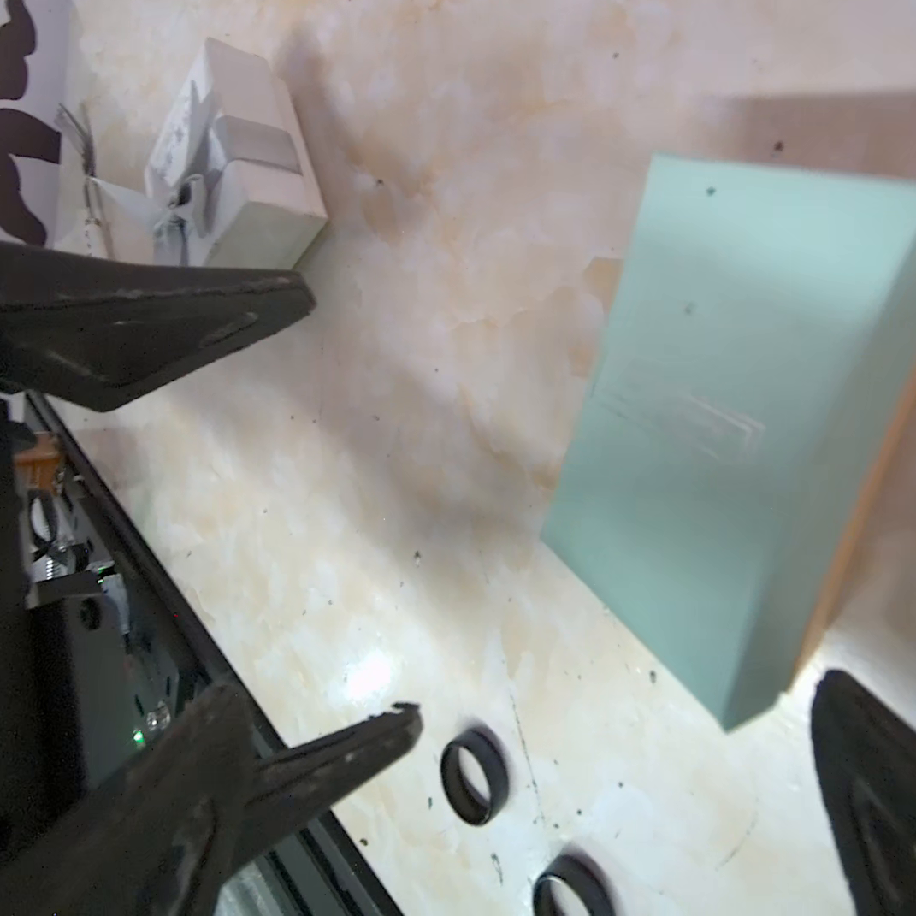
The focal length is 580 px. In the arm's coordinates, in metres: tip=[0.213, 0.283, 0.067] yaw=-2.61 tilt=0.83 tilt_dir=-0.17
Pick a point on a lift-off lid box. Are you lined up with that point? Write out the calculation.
Lift-off lid box: at (757, 439)
Going straight down, the gripper lands at: (688, 616)
Gap right in the image ~ 0.032 m
Gap up in the image ~ 0.043 m
Image right, in the arm's axes = (cos(yaw), sin(yaw)) = (cos(-2.61), sin(-2.61)) = (-0.862, -0.507)
Image up, in the arm's axes = (-sin(yaw), cos(yaw)) = (0.507, -0.862)
Move = gap right * image right + gap up * image up = 0.032 * (-0.862, -0.507) + 0.043 * (0.507, -0.862) = (-0.006, -0.053) m
New position = tip + move = (0.213, 0.283) + (-0.006, -0.053) = (0.207, 0.230) m
Distance to move = sqrt((-0.006)**2 + (-0.053)**2) = 0.053 m
Lined up (within 0.02 m)? 0.053 >= 0.02, so no
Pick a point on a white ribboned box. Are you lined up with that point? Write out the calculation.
White ribboned box: at (239, 165)
Going straight down, the gripper lands at: (688, 616)
Gap right in the image ~ -0.145 m
Gap up in the image ~ 0.124 m
Image right, in the arm's axes = (cos(yaw), sin(yaw)) = (cos(-2.61), sin(-2.61)) = (-0.862, -0.507)
Image up, in the arm's axes = (-sin(yaw), cos(yaw)) = (0.507, -0.862)
Move = gap right * image right + gap up * image up = -0.145 * (-0.862, -0.507) + 0.124 * (0.507, -0.862) = (0.188, -0.033) m
New position = tip + move = (0.213, 0.283) + (0.188, -0.033) = (0.401, 0.250) m
Distance to move = sqrt(0.188**2 + (-0.033)**2) = 0.191 m
Lined up (within 0.02 m)? 0.191 >= 0.02, so no
